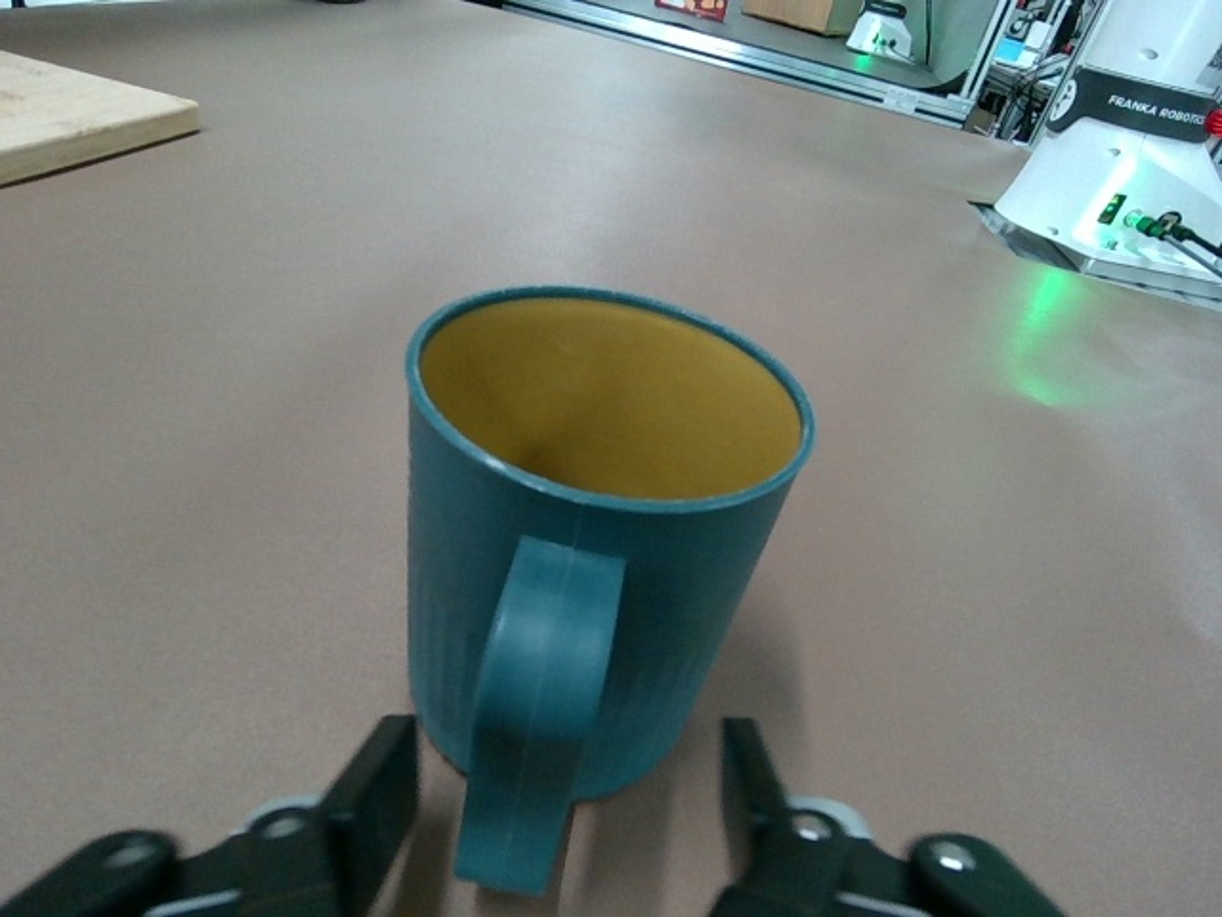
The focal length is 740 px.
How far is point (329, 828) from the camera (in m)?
0.12
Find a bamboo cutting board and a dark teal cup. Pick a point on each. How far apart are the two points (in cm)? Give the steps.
Bamboo cutting board: pixel (75, 113), depth ≈ 42.7 cm
Dark teal cup: pixel (600, 554), depth ≈ 11.8 cm
Offset in the image plane ≈ 38.1 cm
Depth offset = 42.7 − 11.8 = 30.9 cm
Total distance = √(offset in the image plane² + depth offset²) = √(38.1² + 30.9²) = 49.1 cm
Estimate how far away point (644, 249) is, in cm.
47.8
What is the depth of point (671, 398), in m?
0.18
